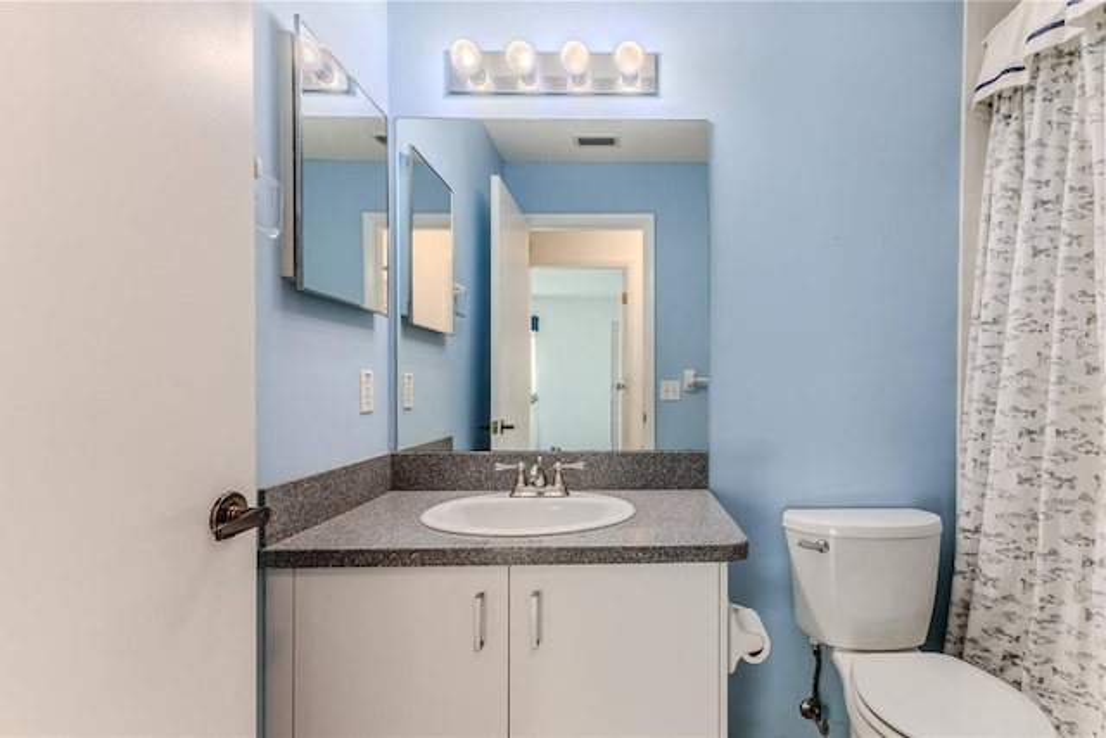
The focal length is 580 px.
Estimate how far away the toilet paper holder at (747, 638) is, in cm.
128.0
